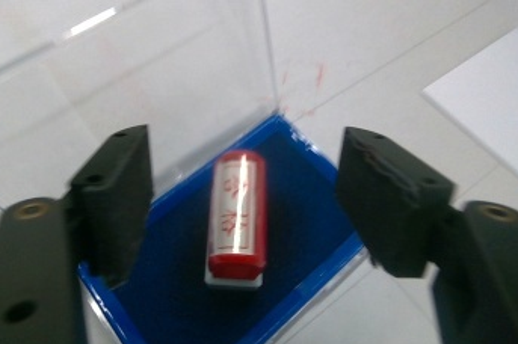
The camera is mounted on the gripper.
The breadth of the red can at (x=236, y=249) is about 23 millimetres.
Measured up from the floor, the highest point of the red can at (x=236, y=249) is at 40 millimetres.
